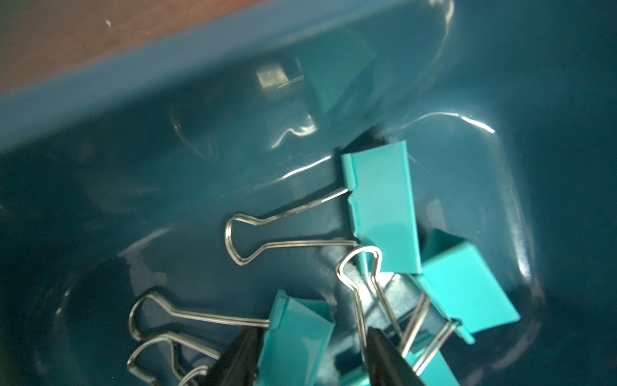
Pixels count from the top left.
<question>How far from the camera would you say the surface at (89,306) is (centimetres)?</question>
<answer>approx. 8.5 cm</answer>
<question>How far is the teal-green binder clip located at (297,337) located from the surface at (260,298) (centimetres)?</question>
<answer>approx. 2.3 cm</answer>
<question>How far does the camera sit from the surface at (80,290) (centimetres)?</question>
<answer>approx. 8.4 cm</answer>
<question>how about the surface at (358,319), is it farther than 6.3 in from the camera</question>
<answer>nope</answer>
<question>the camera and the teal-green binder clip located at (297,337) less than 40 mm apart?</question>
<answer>nope</answer>
